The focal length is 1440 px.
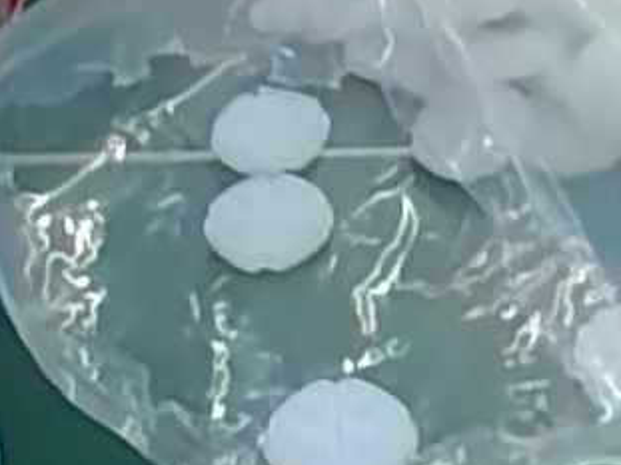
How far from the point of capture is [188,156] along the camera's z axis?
1.560ft

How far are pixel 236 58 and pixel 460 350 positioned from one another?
0.523ft

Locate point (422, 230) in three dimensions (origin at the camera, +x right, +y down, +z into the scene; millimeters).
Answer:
(34, -1, 435)

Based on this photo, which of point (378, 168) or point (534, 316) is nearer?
point (534, 316)

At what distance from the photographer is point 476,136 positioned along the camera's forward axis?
45.5cm

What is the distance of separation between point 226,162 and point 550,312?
124 mm

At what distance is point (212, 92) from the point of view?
49.7 centimetres

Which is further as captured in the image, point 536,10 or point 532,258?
point 536,10

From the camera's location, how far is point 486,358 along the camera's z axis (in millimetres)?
390

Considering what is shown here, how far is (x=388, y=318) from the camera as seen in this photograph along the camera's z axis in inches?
16.19

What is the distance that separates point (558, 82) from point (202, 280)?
12.7cm

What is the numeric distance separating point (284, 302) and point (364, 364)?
0.03 metres

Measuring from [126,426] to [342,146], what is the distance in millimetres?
129

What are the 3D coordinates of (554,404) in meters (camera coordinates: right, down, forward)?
(0.062, 0.044, 0.370)

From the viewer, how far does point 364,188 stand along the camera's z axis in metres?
0.46

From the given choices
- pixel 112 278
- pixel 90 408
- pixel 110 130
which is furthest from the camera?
pixel 110 130

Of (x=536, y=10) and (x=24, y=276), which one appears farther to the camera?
(x=536, y=10)

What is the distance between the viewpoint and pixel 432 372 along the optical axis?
1.275 ft

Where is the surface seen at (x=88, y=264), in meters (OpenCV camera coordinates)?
(-0.067, 0.010, 0.435)

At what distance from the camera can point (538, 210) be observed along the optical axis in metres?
0.43

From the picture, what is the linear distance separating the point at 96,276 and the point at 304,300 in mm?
65

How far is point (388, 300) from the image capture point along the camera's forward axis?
0.41m

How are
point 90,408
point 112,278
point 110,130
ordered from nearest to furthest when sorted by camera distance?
point 90,408, point 112,278, point 110,130
